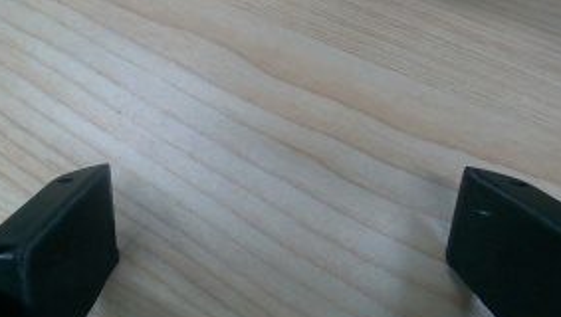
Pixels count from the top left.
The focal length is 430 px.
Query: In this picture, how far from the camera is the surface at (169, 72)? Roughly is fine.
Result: 130 mm
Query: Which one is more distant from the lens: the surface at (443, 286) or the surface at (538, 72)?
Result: the surface at (538, 72)
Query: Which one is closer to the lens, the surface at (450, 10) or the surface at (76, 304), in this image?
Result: the surface at (76, 304)
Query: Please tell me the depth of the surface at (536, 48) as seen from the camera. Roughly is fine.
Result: 144 mm
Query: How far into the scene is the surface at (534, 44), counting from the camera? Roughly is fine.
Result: 144 mm
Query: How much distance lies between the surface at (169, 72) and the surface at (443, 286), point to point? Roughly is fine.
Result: 96 mm
